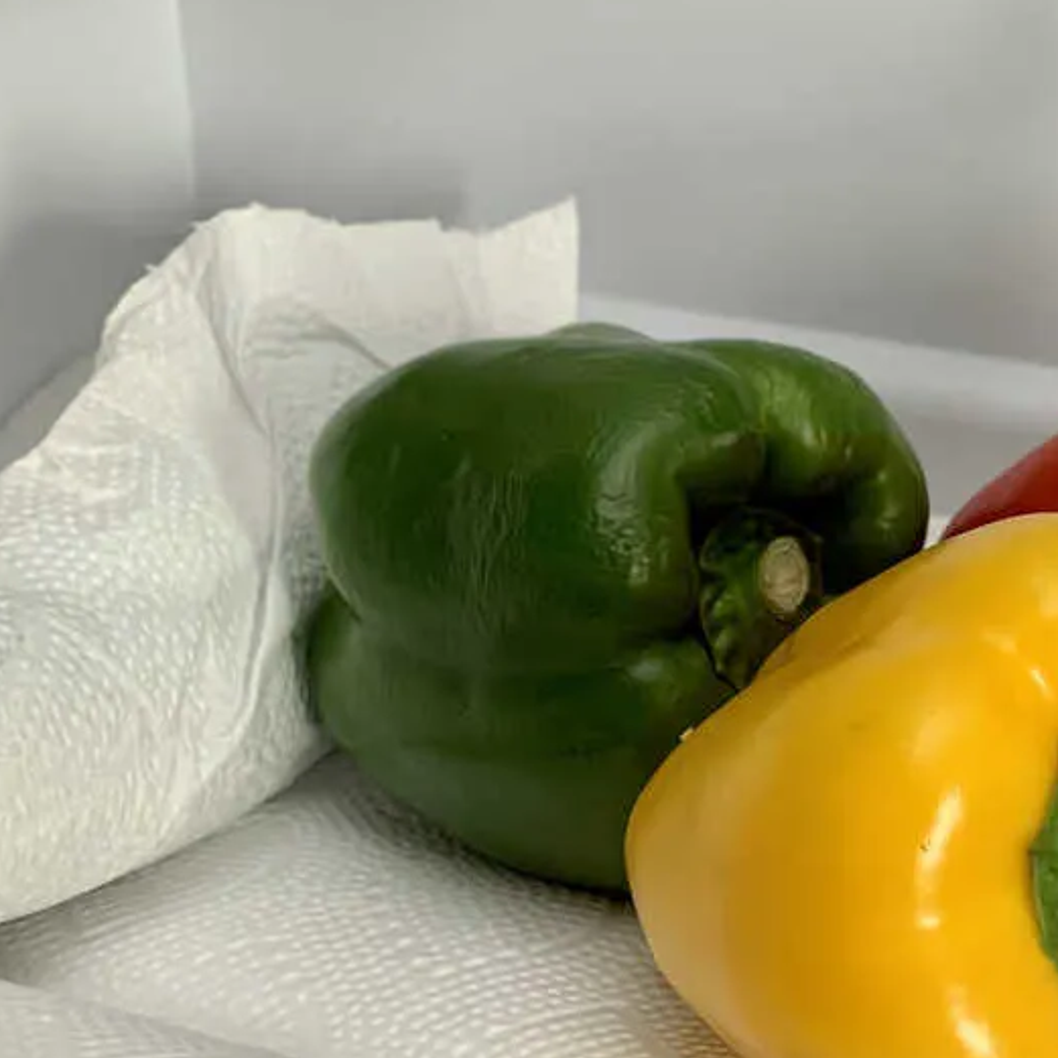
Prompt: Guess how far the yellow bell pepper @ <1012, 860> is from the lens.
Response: approx. 40.3 centimetres

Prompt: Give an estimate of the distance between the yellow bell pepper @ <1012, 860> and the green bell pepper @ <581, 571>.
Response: approx. 8.1 centimetres

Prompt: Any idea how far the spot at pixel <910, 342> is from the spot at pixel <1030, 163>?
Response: approx. 3.7 centimetres

